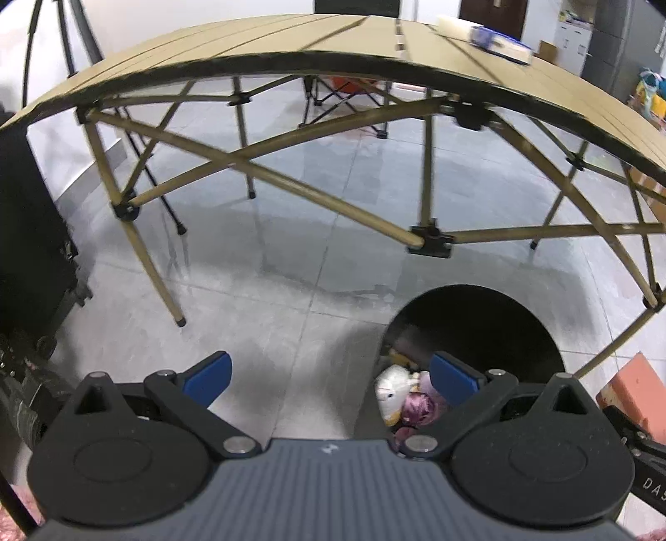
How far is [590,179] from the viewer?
112.1 cm

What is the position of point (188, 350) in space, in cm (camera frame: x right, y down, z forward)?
(-28.4, 14.3, 55.9)

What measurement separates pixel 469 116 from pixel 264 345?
0.511 m

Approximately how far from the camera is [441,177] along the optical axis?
0.959 m

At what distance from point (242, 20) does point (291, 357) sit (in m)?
0.695

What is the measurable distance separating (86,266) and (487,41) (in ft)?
3.285

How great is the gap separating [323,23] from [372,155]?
29.50 inches

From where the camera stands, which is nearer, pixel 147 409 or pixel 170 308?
pixel 147 409

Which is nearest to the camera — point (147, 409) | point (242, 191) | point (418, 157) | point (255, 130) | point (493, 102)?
point (147, 409)

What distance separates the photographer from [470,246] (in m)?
0.757

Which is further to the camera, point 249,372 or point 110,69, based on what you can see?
point 249,372

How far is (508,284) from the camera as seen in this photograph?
2.243 ft

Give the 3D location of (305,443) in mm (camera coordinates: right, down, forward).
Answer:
(-6, 36, 60)

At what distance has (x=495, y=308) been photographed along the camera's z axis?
33.5cm

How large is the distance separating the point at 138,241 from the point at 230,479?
1.519 ft

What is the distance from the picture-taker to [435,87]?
14.0cm

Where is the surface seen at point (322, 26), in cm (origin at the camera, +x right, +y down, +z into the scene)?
(-1.1, -29.8, 27.8)

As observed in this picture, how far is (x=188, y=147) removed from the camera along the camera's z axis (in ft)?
0.853

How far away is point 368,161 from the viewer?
0.993 m

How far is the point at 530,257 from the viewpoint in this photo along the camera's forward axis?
2.448 feet

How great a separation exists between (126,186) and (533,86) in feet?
1.598

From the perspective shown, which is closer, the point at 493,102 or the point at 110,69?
the point at 493,102

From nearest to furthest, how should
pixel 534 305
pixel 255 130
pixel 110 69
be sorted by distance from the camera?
pixel 110 69 < pixel 534 305 < pixel 255 130
